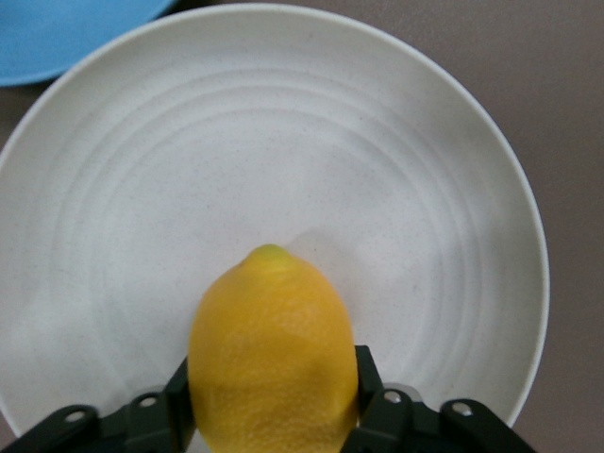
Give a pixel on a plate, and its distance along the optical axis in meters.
(378, 151), 0.153 meters
